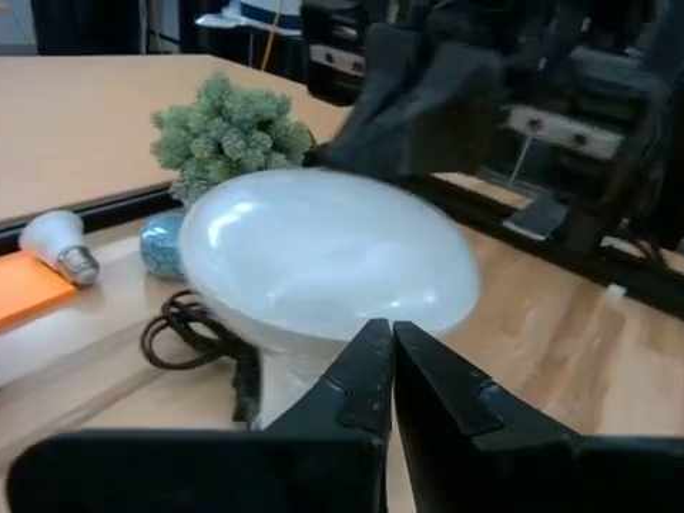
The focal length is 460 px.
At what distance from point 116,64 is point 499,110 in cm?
110.3

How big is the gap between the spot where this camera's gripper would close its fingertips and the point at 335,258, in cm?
4.0

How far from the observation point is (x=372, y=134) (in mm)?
187

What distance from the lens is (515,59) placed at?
20.8 centimetres

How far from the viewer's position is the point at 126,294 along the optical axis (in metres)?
0.365

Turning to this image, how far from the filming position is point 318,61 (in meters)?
0.265

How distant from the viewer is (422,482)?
7.7cm

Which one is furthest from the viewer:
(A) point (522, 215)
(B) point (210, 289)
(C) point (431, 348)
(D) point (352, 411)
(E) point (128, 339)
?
(A) point (522, 215)

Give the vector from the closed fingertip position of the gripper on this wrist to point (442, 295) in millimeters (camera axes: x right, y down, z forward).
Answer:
(22, -8, 31)

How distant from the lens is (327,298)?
133 mm

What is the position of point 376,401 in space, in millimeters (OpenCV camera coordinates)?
(5, 21, 66)

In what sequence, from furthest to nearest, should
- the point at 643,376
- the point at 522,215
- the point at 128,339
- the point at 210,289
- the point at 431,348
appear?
the point at 522,215 > the point at 643,376 > the point at 128,339 > the point at 210,289 > the point at 431,348

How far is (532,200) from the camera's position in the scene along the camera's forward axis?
671 millimetres

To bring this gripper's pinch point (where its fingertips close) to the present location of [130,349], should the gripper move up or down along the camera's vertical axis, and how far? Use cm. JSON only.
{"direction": "down", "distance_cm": 4.5}

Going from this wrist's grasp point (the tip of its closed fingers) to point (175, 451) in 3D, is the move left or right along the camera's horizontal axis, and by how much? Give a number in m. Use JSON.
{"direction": "left", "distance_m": 0.021}

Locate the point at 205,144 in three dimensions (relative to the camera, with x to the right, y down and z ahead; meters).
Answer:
(-0.116, -0.095, 0.391)

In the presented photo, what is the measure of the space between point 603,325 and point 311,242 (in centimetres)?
39.0

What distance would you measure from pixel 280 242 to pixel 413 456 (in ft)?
0.265

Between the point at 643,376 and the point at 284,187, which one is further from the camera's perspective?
the point at 643,376

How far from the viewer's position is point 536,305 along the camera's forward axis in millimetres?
444

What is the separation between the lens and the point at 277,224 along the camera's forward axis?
0.493ft

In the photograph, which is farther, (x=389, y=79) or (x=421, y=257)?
(x=389, y=79)

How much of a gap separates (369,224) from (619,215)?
0.428m

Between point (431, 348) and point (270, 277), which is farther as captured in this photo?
point (270, 277)

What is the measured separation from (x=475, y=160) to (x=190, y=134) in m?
0.277

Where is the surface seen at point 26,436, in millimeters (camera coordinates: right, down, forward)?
(-174, 99, 249)

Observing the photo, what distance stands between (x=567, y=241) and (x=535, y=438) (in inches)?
20.42
